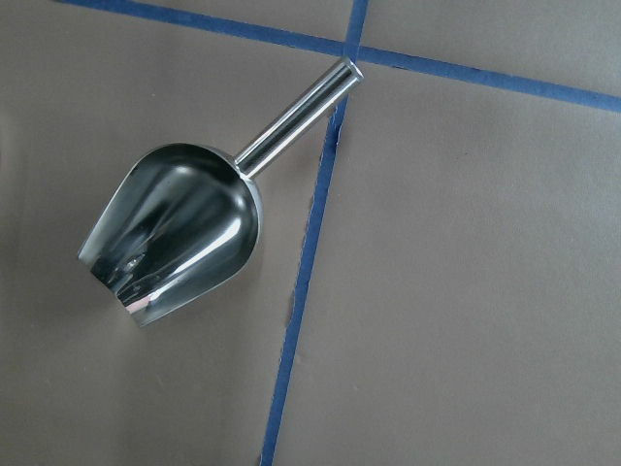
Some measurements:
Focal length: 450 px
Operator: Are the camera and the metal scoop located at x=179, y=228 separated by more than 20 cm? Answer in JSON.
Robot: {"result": true}
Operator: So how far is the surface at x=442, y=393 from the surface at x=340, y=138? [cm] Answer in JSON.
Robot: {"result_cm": 20.8}
